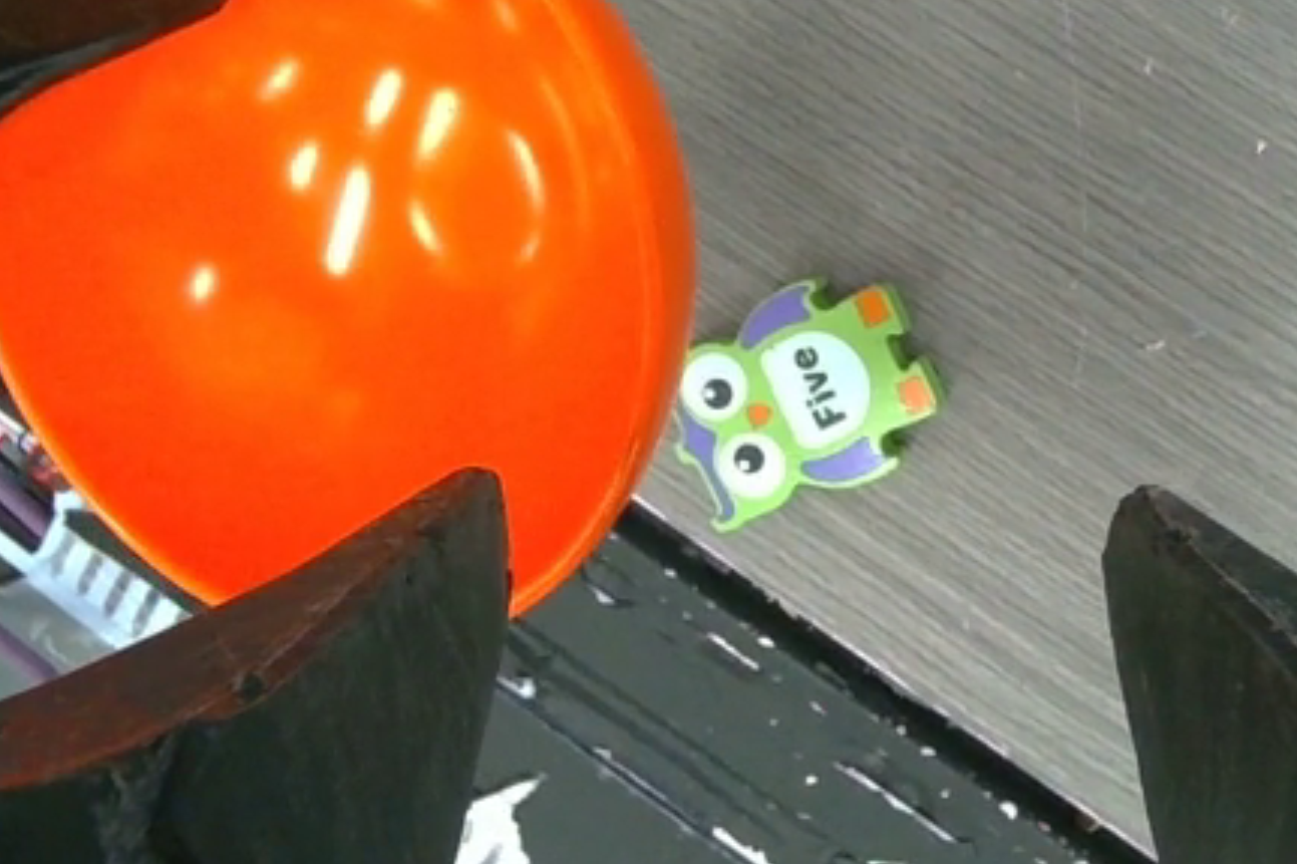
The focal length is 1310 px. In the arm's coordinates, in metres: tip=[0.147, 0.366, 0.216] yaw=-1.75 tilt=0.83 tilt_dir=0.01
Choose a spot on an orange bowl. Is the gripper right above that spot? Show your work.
Orange bowl: pixel (326, 227)
Spot straight below the gripper: (967, 379)
Error right in the picture ~ -0.083 m
Error up in the picture ~ 0.035 m
Picture right, in the arm's axes = (cos(yaw), sin(yaw)) = (cos(-1.75), sin(-1.75)) = (-0.178, -0.984)
Picture up, in the arm's axes = (-sin(yaw), cos(yaw)) = (0.984, -0.178)
Move = error right * picture right + error up * picture up = -0.083 * (-0.178, -0.984) + 0.035 * (0.984, -0.178) = (0.049, 0.075) m
Target = tip + move = (0.147, 0.366) + (0.049, 0.075) = (0.196, 0.441) m
Distance to move = sqrt(0.049**2 + 0.075**2) = 0.090 m
Lined up (within 0.02 m)? 0.090 >= 0.02, so no
